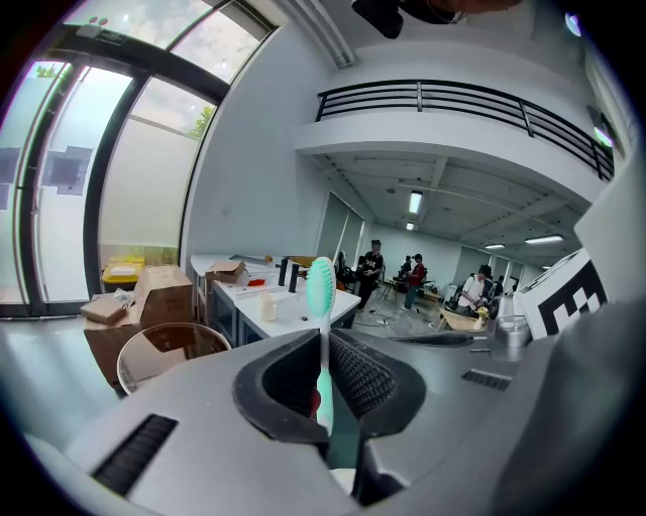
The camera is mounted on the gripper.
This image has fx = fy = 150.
How far away from the viewer does the spot at pixel (263, 229) sit in feet? Digits only. Answer: 6.6
From the camera's viewpoint, is the spot at pixel (350, 255) closer in than the point near (267, 303)? Answer: No
Estimate the camera's range to the spot at pixel (200, 313). Report lengths in feet. Digits only. Answer: 4.5
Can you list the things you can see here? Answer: I can see a gripper, a mint-green brush, white tables, cardboard boxes, a round bin, a black-and-white marker, a railing, glass doors and several people.
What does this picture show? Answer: A gripper holds a mint-green brush with a long handle upright in a bright, white-walled workspace where several people are busy in the background.
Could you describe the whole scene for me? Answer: This is a wide fisheye view of a large indoor workspace with white walls, tall glass doors on the left and an upper level with a black railing. In the foreground, dark gripper jaws hold a mint-green brush upright, with a black-and-white patterned marker off to the right. Behind it are white tables with assorted items, cardboard boxes on the floor, and several people farther back in the room.
